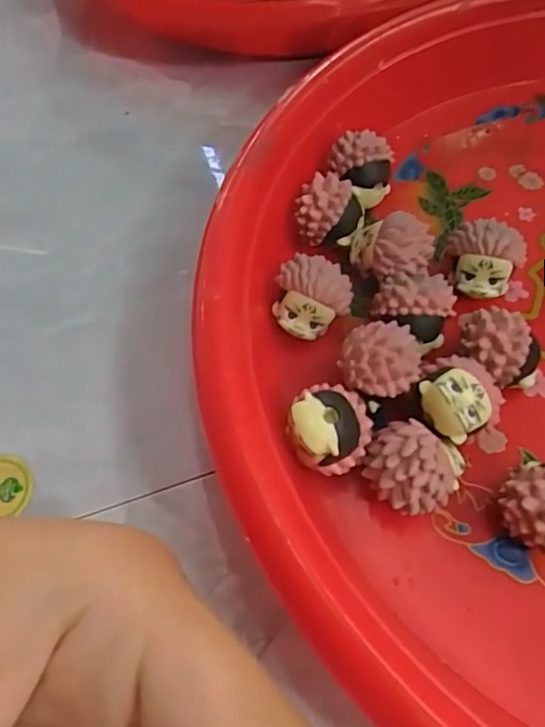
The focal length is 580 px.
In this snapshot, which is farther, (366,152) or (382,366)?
(366,152)

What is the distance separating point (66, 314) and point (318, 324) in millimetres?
74

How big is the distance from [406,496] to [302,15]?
0.164 metres

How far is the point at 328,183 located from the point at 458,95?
0.240 feet

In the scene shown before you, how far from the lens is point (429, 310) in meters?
0.142

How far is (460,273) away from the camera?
0.512ft

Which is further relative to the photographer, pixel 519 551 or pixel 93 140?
pixel 93 140

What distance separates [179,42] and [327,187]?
0.354 feet

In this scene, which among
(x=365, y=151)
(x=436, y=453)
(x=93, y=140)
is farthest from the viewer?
(x=93, y=140)

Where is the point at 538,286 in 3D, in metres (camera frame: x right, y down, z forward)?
(0.075, -0.021, 0.163)

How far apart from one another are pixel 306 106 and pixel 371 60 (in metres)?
0.030

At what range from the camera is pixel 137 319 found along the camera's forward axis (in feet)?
0.551

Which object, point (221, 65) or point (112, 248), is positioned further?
point (221, 65)

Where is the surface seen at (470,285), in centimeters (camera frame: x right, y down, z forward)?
(5.3, -2.1, 15.6)

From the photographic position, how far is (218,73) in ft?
0.730

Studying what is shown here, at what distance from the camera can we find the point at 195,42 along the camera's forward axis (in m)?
0.217

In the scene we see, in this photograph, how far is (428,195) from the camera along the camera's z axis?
7.16 inches

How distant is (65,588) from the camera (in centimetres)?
8.3

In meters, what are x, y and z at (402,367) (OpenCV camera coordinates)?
(0.029, 0.001, 0.131)

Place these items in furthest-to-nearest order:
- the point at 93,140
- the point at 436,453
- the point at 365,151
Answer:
the point at 93,140
the point at 365,151
the point at 436,453

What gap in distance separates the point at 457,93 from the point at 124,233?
12.2cm

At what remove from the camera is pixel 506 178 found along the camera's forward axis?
0.184 meters

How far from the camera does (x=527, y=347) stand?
0.445 ft
